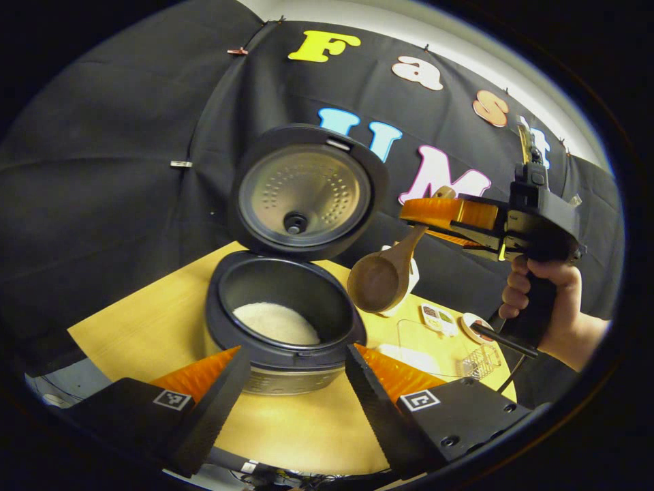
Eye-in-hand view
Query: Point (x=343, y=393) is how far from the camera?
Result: 30.4 centimeters
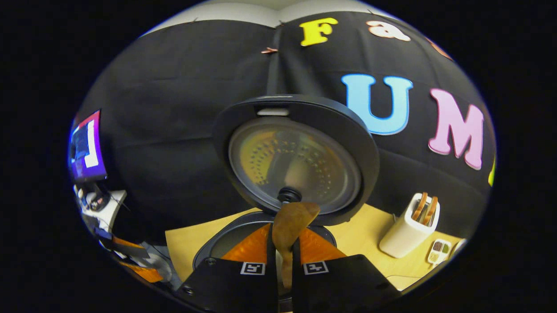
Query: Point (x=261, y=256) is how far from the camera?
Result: 7.2 centimeters
